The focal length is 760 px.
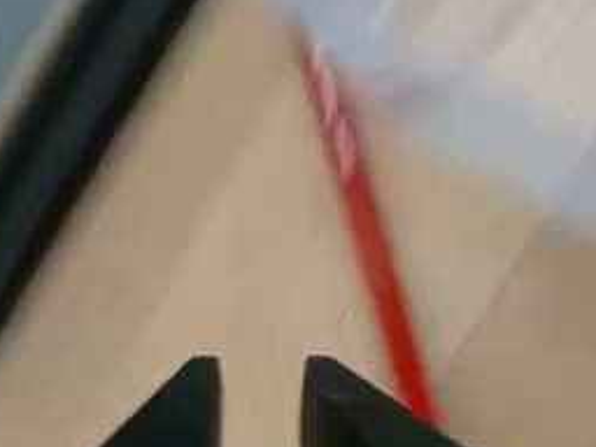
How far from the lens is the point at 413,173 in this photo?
185mm

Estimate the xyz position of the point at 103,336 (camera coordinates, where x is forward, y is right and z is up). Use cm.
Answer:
(19.0, -5.1, -2.9)

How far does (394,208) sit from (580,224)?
0.041 m

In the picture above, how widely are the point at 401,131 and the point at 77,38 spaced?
86mm

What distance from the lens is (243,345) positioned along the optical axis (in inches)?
7.28

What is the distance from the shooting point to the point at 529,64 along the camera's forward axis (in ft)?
0.608

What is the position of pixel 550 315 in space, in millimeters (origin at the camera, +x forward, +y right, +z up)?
(177, 56, -21)

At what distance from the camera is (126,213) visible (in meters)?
0.193

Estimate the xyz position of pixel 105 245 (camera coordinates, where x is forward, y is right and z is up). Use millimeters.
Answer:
(193, -51, -6)

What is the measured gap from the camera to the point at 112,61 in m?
0.192

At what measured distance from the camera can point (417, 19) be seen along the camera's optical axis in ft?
0.624

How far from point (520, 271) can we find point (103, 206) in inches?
4.07

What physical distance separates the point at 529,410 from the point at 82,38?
0.142 meters

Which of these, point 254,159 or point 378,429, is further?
point 254,159

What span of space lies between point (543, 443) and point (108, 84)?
13.5 centimetres

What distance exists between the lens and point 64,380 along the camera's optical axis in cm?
18.9

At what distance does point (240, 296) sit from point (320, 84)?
0.056 meters

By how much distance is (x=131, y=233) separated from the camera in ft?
0.631

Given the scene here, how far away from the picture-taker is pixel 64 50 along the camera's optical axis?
0.632 ft

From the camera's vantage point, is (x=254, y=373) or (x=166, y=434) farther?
(x=254, y=373)
